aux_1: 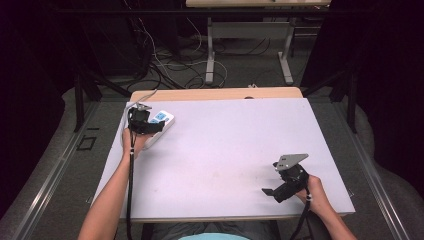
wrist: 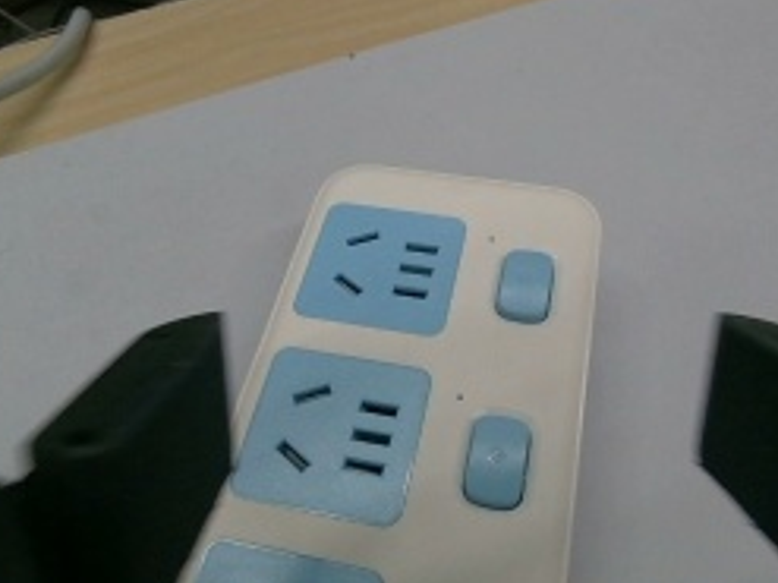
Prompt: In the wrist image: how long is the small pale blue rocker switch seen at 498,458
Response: 0.018 meters

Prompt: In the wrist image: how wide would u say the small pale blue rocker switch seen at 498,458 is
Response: 0.012 meters

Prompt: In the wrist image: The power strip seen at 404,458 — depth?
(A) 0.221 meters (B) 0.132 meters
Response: (B) 0.132 meters

